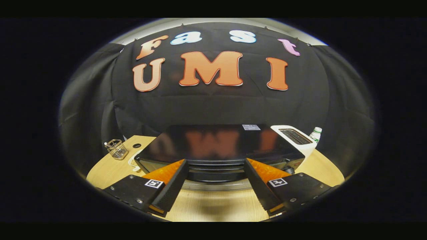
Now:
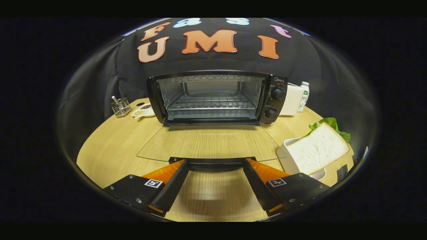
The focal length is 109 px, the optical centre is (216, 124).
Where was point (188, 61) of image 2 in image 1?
[187, 97]
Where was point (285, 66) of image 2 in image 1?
[293, 99]
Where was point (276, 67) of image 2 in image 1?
[284, 101]
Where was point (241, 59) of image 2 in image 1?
[246, 95]
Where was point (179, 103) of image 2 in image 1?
hidden
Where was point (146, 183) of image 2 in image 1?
on the gripper
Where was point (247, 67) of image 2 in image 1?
[252, 104]
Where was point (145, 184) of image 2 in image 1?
on the gripper
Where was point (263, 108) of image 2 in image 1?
hidden
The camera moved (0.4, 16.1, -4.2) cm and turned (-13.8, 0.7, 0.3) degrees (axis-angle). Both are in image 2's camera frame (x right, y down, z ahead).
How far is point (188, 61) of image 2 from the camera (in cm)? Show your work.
In image 1: (187, 97)
Lens distortion: too large to triangulate
Depth by eye ~ 63.9 cm
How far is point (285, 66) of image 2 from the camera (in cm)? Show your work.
In image 1: (293, 99)
Lens distortion: too large to triangulate
Depth by eye ~ 59.3 cm
